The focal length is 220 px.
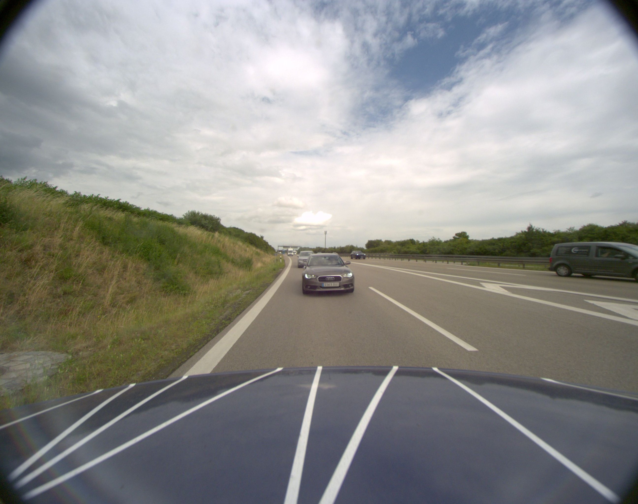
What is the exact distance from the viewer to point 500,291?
831 centimetres

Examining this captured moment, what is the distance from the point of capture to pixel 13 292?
520 cm

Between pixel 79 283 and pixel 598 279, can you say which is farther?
pixel 598 279

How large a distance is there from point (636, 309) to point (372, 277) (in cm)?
921

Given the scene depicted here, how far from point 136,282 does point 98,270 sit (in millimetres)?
1193

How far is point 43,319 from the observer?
515 cm

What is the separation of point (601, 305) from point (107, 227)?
19.5 metres

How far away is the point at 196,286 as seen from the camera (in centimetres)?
1154

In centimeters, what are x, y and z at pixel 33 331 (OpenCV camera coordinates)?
(-582, 156, 454)

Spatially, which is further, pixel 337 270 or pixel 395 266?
pixel 395 266

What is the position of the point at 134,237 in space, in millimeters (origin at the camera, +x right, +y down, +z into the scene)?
(-9675, -880, 11663)

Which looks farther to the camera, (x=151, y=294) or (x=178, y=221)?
(x=178, y=221)

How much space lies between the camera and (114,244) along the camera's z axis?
10021 millimetres

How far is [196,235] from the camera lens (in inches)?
911

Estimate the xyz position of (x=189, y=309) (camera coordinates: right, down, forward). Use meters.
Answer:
(-4.61, 1.92, 7.89)

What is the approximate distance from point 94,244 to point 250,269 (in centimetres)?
1253

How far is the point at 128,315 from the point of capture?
6.64 metres

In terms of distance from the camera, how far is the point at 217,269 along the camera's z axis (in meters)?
15.1

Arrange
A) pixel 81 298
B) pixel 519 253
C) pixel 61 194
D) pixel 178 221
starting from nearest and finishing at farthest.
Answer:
pixel 81 298 → pixel 519 253 → pixel 61 194 → pixel 178 221

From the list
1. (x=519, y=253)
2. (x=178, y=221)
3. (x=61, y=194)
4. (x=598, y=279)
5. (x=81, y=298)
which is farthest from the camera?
(x=178, y=221)

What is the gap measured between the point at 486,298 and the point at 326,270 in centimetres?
541

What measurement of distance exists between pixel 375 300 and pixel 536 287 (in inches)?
282

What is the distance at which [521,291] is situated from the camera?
8.27 m
